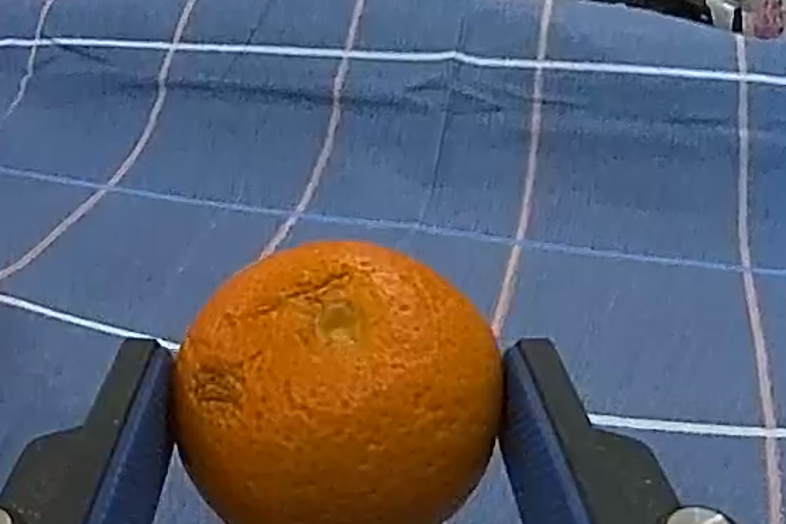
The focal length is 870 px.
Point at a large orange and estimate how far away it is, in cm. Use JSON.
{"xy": [339, 376], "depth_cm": 10.2}
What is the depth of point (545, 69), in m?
0.361
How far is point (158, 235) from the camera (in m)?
0.333
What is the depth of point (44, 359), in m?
0.263
